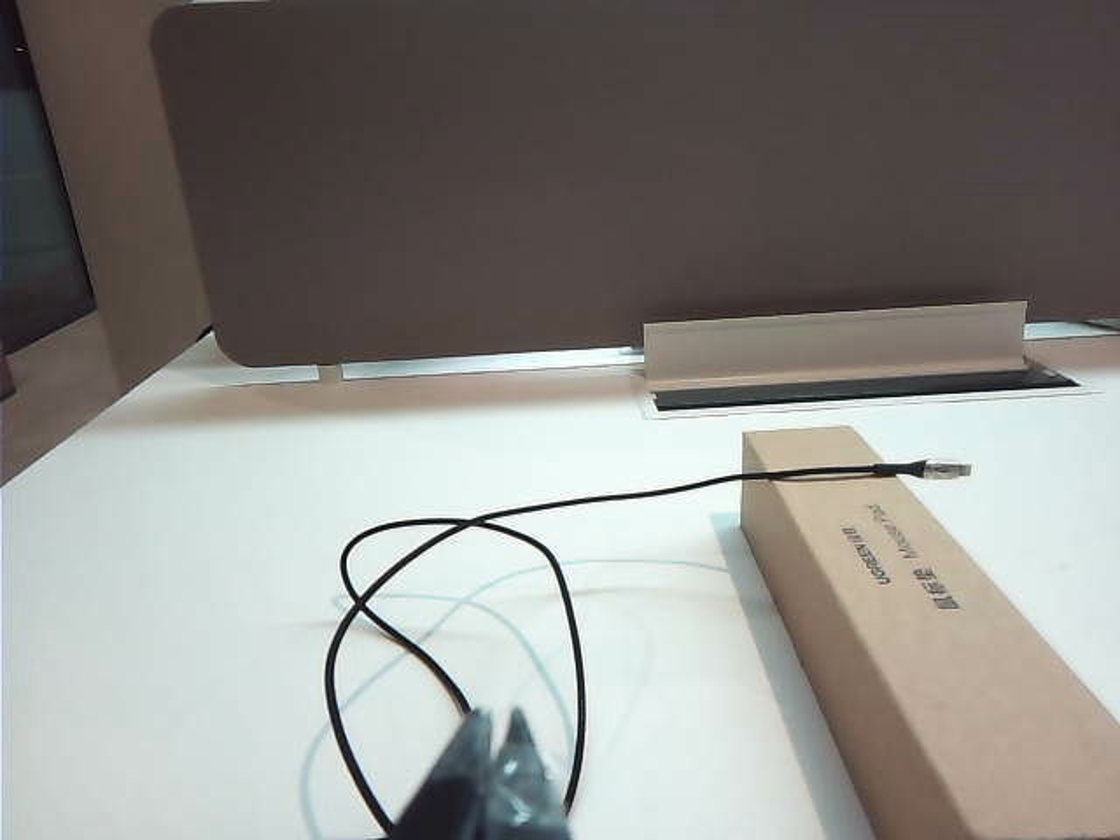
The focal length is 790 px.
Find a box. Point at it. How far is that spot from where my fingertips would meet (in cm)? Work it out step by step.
Where the fingertips would meet: pixel (497, 740), depth ≈ 9.5 cm
Box: pixel (970, 735), depth ≈ 25.1 cm
Forward = object depth − fingertip depth = 25.1 − 9.5 = 15.6 cm
Right of the fingertips ≈ 13.3 cm
Down from the fingertips ≈ 6.1 cm
Total distance = √(forward² + right² + down²) = √(15.6² + 13.3² + 6.1²) = 21.4 cm
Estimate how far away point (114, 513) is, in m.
0.564
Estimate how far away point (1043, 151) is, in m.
0.741
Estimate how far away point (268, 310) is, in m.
0.778
